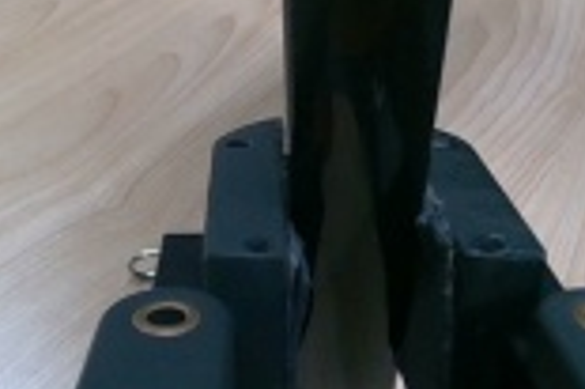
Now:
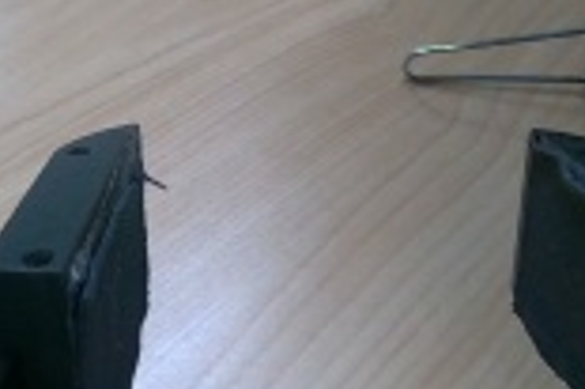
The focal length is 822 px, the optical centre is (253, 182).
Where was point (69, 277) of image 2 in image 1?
on the gripper
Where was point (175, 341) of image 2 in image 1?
out of view
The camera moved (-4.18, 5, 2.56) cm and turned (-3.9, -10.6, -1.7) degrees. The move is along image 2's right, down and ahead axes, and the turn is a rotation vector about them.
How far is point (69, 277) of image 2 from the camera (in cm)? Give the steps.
In image 1: it moves with the camera, so can't triangulate
Depth ≈ 7.5 cm
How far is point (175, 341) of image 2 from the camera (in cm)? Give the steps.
In image 1: out of view, so can't triangulate
Depth ≈ 22.0 cm
